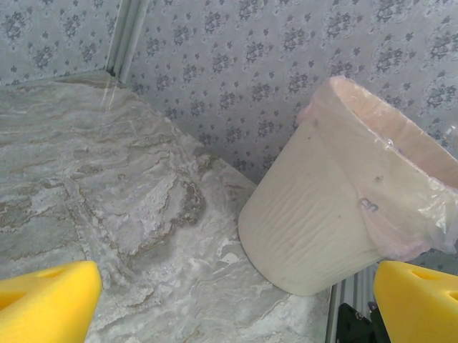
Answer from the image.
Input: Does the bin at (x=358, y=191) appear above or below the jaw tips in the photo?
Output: Above.
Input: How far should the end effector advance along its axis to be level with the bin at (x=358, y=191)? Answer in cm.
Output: Approximately 22.4 cm.
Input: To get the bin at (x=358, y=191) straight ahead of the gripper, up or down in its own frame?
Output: Down.
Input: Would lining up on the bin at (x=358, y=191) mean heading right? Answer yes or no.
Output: yes
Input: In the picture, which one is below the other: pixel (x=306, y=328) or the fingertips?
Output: Pixel (x=306, y=328).
